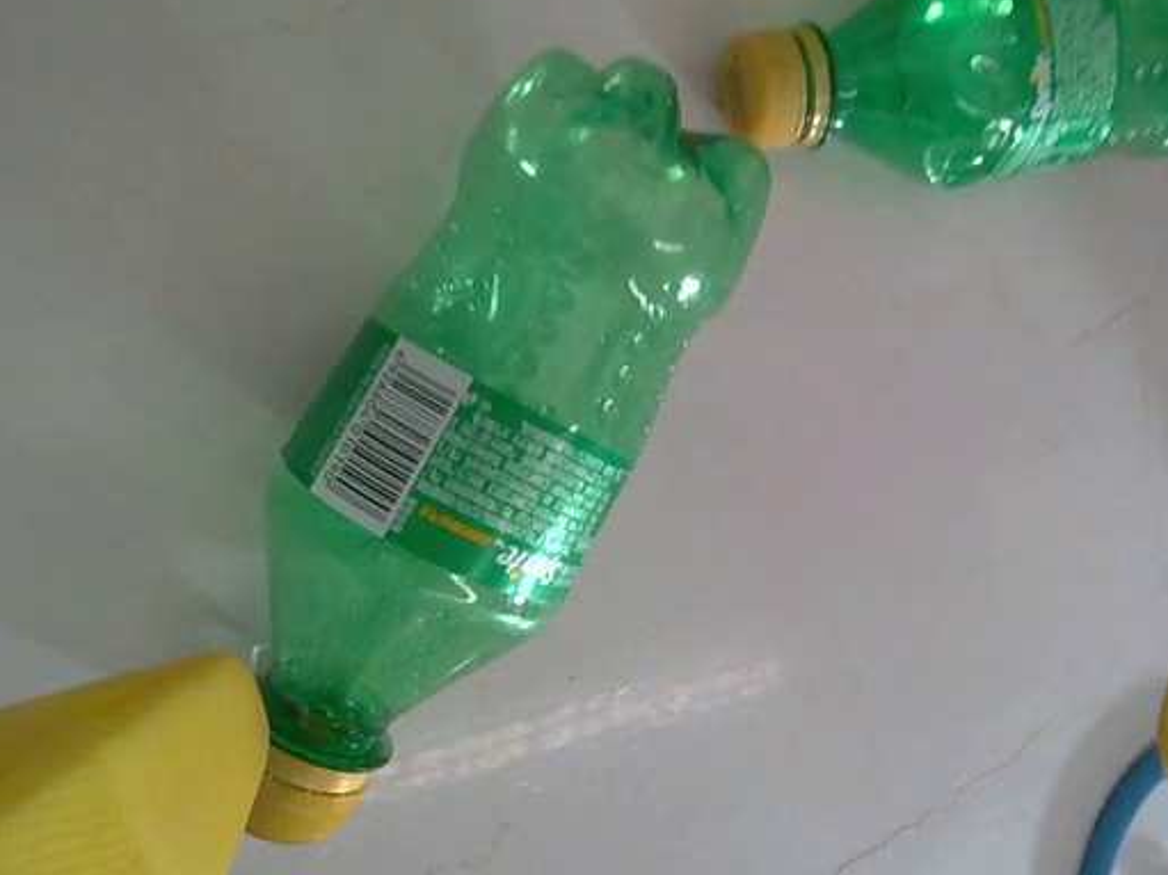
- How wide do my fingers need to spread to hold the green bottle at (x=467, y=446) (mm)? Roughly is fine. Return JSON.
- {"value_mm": 56}
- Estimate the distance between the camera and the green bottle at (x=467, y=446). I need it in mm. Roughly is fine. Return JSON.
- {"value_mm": 153}
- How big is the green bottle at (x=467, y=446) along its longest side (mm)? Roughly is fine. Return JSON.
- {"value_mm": 149}
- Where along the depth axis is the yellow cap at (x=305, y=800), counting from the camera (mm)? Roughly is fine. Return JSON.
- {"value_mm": 163}
